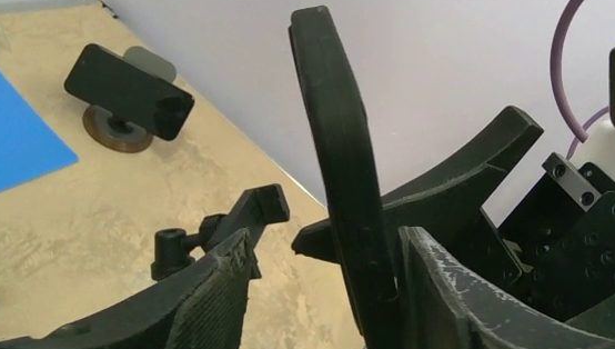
1. So which is further, pixel (172, 336) or pixel (223, 117)?
Pixel (223, 117), it's more distant.
2. So which is further, pixel (514, 235) or pixel (445, 87)?
Pixel (445, 87), it's more distant.
3. So which is further, pixel (205, 97) or pixel (274, 307)?
Pixel (205, 97), it's more distant.
4. How far is pixel (218, 3) from where the picture was taken?
Estimated at 0.840 meters.
